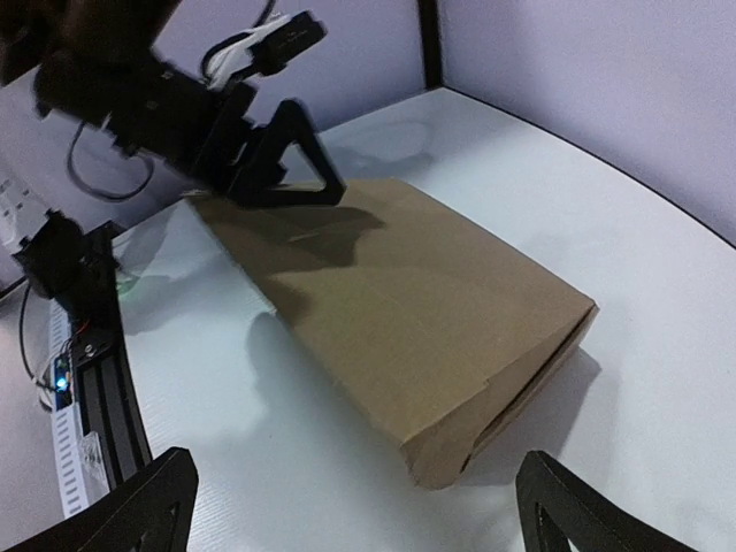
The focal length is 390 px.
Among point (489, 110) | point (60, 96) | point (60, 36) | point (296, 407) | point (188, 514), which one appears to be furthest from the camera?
point (489, 110)

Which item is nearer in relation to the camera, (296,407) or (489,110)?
(296,407)

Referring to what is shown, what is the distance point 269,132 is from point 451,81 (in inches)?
28.24

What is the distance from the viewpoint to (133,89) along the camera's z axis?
6.98 inches

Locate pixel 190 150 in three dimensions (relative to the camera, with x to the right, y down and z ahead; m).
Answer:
(-0.100, -0.076, 0.213)

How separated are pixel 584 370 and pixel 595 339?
37 millimetres

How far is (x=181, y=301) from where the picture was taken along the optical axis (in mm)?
452

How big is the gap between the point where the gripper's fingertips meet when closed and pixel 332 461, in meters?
0.230

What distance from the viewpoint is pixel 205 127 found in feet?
0.690

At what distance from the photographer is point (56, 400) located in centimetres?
36.9

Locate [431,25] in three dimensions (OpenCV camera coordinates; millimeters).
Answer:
(155, -525, 702)

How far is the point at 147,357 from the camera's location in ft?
1.318

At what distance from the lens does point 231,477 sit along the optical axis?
0.299m

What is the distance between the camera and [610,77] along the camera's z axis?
45.1 cm

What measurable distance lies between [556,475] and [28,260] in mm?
493

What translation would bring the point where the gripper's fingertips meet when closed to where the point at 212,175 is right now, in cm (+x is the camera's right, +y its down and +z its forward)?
(-8.3, -10.9, 11.4)

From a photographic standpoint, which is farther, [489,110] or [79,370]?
[489,110]

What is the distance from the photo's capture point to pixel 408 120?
681mm

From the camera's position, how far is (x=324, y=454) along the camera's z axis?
30.5cm

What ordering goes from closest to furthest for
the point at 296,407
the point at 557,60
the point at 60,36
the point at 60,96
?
the point at 60,36
the point at 60,96
the point at 296,407
the point at 557,60

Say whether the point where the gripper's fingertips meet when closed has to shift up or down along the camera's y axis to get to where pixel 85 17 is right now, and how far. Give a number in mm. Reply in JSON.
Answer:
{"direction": "up", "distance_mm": 172}

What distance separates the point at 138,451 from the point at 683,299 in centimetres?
59.6

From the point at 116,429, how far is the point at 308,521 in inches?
8.99

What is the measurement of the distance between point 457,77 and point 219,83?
2.247ft

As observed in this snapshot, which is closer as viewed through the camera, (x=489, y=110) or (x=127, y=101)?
(x=127, y=101)

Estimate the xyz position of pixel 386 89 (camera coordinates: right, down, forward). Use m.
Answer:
(0.061, -0.393, 0.763)

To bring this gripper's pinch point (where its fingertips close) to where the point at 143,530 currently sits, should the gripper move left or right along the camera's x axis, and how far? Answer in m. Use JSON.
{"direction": "left", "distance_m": 0.048}
